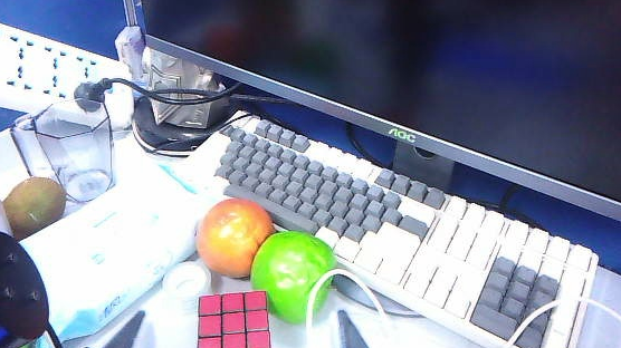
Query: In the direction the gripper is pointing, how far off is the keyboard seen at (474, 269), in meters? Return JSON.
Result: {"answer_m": 0.278}
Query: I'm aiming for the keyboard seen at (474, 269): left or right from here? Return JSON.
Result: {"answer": "right"}
